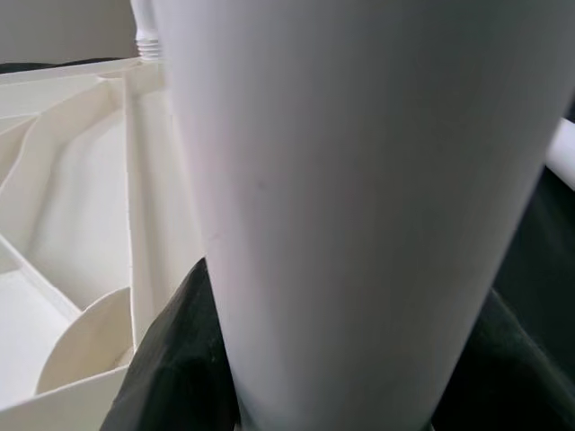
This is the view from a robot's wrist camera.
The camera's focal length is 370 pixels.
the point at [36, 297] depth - 16.1 centimetres
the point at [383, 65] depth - 4.0 centimetres
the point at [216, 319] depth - 6.2 centimetres
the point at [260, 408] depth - 6.0 centimetres
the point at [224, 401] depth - 6.0 centimetres
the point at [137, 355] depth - 6.0 centimetres
